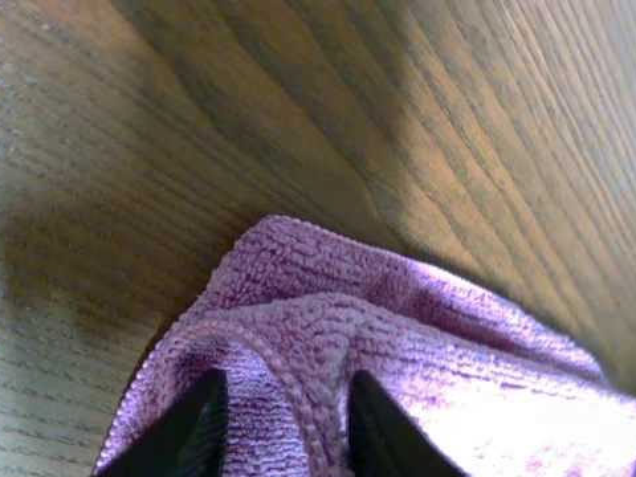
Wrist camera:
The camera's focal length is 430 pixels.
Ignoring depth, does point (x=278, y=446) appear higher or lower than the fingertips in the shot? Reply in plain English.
Point (x=278, y=446) is lower in the shot.
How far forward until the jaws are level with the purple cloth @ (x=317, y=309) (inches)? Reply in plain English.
Still 0.6 inches.
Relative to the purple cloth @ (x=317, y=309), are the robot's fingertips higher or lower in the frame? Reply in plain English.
The robot's fingertips are lower in the frame.
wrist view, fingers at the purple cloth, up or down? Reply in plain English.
Up, as the camera sees it.
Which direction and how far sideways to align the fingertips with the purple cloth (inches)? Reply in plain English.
For the purple cloth: 0.3 inches right.
